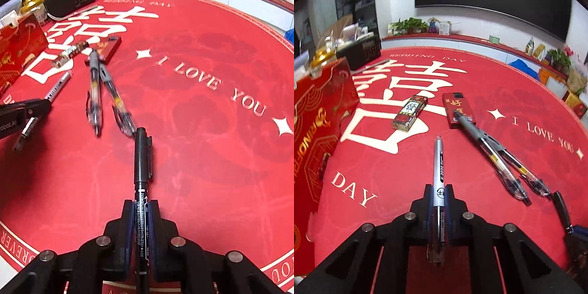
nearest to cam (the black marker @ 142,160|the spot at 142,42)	the black marker @ 142,160
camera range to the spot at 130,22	296 millimetres
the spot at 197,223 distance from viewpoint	122 millimetres
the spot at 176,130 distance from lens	163 millimetres
